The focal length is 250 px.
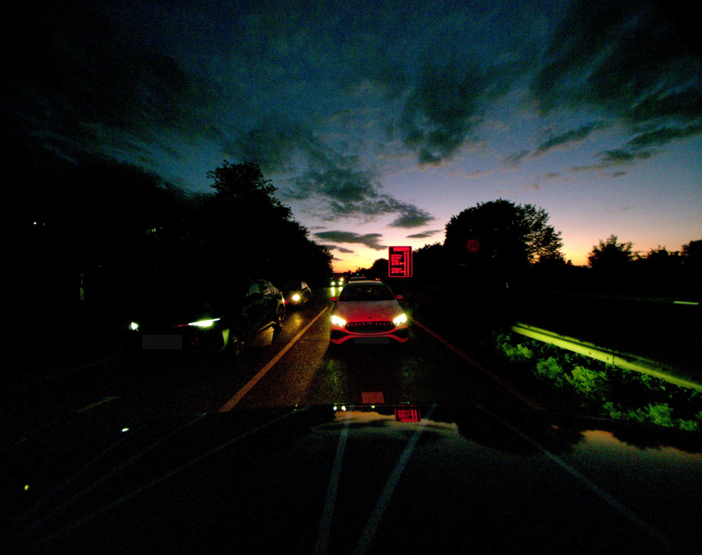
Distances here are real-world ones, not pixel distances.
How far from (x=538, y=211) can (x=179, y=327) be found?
36.9 m

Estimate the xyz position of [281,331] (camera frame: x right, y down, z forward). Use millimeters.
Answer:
(-2242, 1595, 7773)

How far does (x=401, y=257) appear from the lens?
86.0 ft

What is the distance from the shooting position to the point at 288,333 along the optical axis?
300 inches

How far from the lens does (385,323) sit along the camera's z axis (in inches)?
200

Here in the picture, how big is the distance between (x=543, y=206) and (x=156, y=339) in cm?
3663

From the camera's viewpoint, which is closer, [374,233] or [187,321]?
[187,321]

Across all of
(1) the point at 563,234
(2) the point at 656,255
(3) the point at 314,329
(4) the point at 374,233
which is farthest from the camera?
(2) the point at 656,255

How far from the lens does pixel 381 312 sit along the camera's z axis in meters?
5.63

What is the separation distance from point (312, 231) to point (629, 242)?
54.2 m

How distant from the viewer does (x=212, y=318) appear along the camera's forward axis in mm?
4693

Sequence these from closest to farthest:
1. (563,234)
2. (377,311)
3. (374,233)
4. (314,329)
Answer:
(377,311)
(314,329)
(374,233)
(563,234)

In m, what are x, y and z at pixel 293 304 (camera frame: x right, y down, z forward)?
(-2.95, 1.24, 12.46)

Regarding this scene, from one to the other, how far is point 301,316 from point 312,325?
2296 mm

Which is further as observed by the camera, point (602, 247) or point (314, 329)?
point (602, 247)

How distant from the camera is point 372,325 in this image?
5.00 meters

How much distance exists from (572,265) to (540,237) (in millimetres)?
43450

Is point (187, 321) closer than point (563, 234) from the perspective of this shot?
Yes

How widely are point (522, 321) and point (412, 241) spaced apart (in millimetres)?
21811

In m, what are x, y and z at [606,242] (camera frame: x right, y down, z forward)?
(29.69, -4.44, 28.80)

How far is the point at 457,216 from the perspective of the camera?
37.6 m

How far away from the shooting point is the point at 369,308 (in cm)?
596

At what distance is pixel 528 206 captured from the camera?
29459 millimetres
